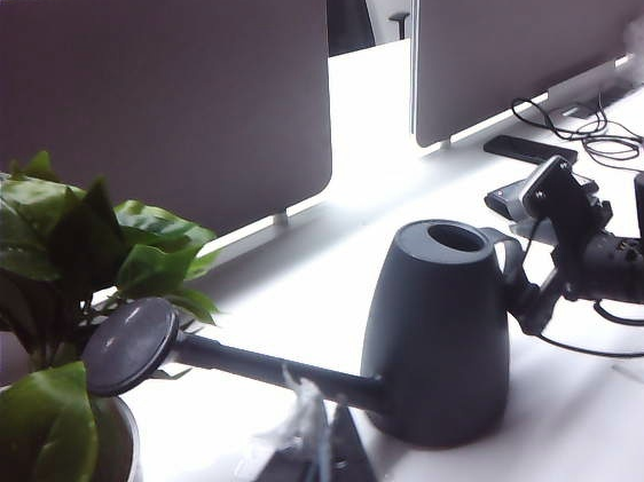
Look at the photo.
What's the distance between the gripper's fingertips and the potted plant near (x=80, y=255)? Use cm. Leave out the unit.
27.5

